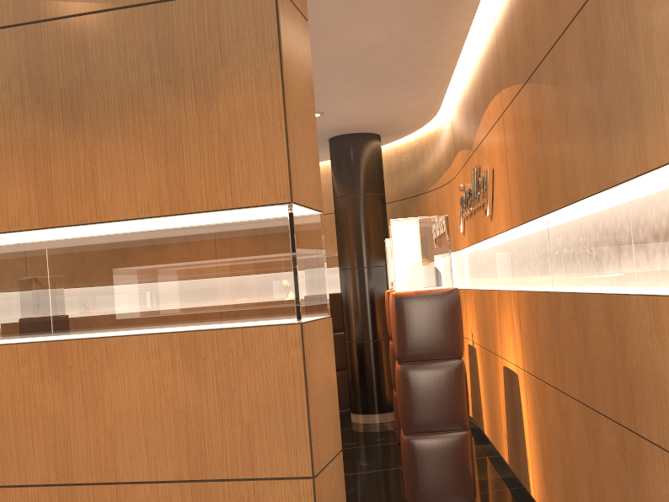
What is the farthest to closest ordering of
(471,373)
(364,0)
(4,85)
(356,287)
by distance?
1. (356,287)
2. (471,373)
3. (364,0)
4. (4,85)

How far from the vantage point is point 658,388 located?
2439 mm

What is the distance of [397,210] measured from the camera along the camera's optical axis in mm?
9422

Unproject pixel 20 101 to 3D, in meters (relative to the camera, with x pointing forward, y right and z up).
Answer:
(2.77, -1.13, 0.54)

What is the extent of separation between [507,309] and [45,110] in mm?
3434

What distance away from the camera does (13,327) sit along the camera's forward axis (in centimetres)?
275

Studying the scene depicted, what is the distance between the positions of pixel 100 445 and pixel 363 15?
10.9 ft

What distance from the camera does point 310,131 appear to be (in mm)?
2818

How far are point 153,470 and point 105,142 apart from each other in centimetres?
116

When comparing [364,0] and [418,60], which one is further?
[418,60]

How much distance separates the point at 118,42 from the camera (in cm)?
268

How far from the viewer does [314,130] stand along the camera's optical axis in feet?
9.46

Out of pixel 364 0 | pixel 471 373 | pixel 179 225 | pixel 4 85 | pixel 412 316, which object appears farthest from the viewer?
pixel 471 373

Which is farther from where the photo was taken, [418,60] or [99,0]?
[418,60]

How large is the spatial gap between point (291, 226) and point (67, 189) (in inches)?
33.1

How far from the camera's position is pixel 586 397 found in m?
3.33

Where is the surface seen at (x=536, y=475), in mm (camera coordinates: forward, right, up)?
(4595, 1263, -1406)

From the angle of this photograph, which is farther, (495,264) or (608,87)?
(495,264)

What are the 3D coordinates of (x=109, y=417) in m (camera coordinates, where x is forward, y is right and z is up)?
(2.65, -0.79, -0.59)

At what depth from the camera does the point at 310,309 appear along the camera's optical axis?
2.62 meters

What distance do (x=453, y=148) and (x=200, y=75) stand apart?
5.27 metres

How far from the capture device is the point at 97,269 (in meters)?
2.68

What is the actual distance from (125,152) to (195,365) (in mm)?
787
